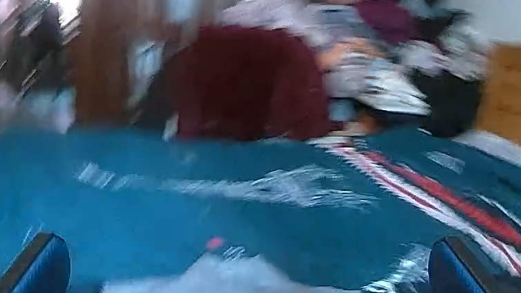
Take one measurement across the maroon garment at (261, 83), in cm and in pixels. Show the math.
True size ~ 65.6 cm
Endpoints: (174, 83), (322, 83)
Apparent size = 322 - 174 = 148 px
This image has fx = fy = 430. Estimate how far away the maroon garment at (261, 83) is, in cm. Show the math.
Depth = focal length * true size / apparent size = 430 * 65.6 / 148 = 190.6 cm
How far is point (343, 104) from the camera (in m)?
2.018
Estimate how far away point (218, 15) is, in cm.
234.6
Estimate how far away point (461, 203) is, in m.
1.066
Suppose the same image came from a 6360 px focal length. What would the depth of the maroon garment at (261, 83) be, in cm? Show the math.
Depth = focal length * true size / apparent size = 6360 * 65.6 / 148 = 2819.0 cm
